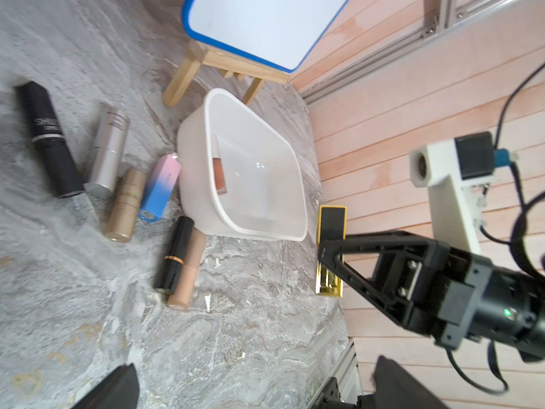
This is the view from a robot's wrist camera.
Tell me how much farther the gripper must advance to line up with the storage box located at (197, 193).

18.6 cm in the pointing direction.

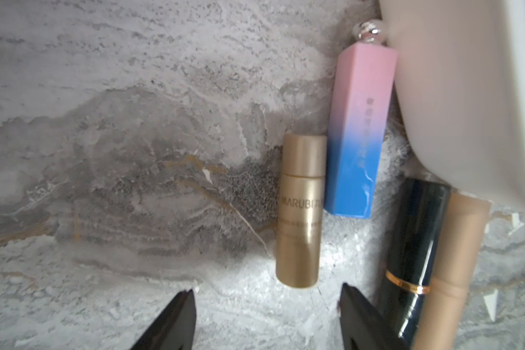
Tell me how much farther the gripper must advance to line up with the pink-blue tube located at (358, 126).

3.4 cm in the pointing direction.

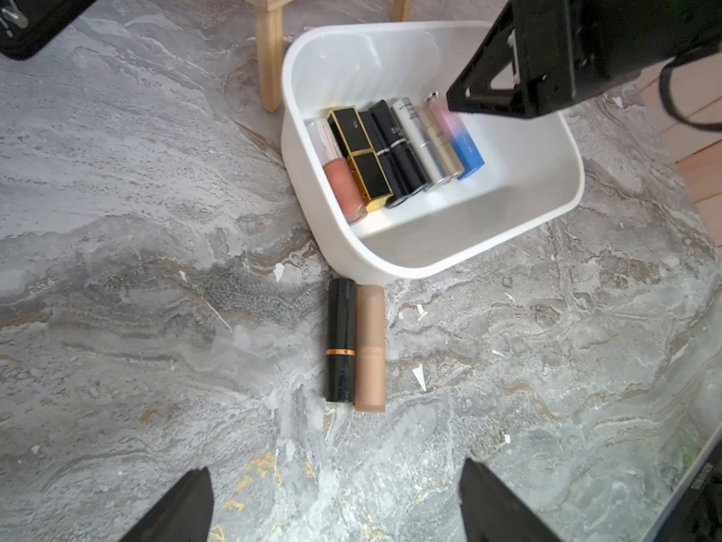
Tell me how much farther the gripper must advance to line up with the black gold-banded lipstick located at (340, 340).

11.6 cm in the pointing direction.

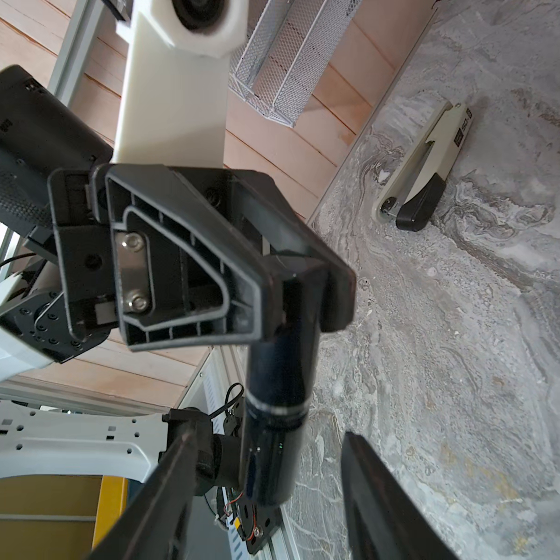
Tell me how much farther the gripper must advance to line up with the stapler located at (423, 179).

31.2 cm in the pointing direction.

